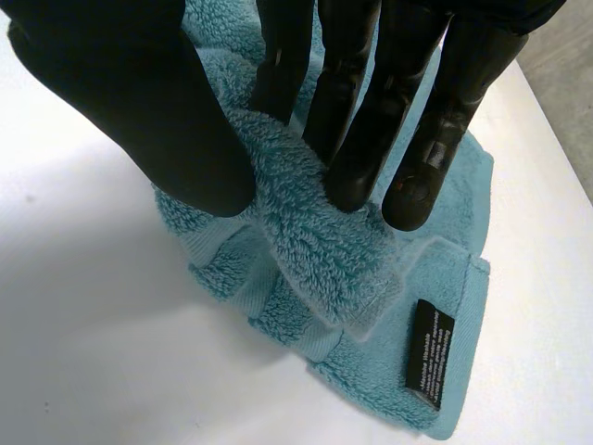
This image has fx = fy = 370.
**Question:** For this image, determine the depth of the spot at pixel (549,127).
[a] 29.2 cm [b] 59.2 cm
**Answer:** b

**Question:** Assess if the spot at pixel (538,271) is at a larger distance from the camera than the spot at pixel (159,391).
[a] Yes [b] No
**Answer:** a

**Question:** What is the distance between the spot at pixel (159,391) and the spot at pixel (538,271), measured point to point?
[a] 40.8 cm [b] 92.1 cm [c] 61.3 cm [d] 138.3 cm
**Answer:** a

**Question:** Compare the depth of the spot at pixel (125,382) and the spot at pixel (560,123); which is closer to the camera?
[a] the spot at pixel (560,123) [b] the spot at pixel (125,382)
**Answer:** b

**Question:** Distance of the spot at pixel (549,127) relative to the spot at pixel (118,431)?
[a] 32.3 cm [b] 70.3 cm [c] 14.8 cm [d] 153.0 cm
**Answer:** b

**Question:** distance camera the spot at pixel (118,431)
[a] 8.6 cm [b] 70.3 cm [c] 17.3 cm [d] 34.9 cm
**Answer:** c

